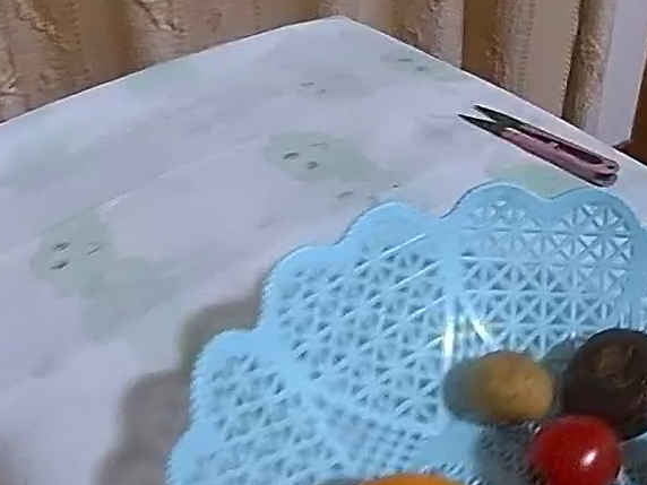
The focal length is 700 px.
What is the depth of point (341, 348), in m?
0.227
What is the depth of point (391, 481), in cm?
18.1
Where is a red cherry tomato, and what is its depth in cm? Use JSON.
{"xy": [572, 456], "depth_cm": 20.1}
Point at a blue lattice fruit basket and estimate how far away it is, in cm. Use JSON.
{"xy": [321, 399], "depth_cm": 22.0}
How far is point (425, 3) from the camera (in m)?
0.767
